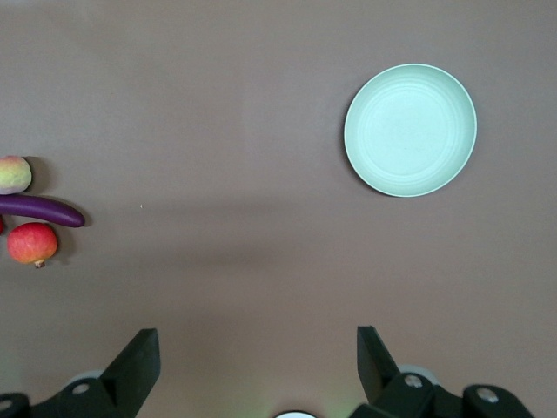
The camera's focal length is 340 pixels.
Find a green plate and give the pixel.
(410,130)

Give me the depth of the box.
I don't see any box in this image.

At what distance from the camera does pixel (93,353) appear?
0.711 metres.

